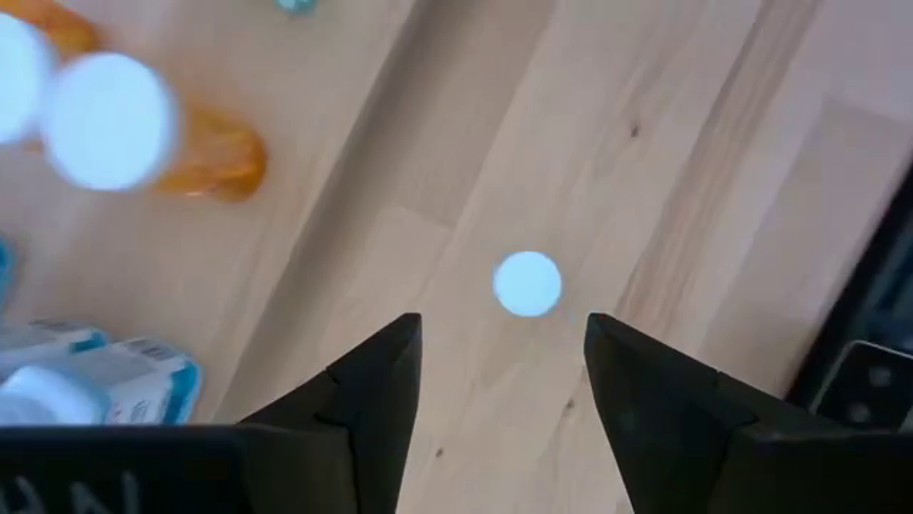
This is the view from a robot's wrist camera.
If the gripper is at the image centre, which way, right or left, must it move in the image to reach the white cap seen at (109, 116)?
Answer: left
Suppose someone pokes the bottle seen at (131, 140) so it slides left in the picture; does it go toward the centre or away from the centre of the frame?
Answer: away from the centre
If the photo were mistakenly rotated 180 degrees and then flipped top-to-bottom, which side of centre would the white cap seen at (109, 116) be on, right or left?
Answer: right
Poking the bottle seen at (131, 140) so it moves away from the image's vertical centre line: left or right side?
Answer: right
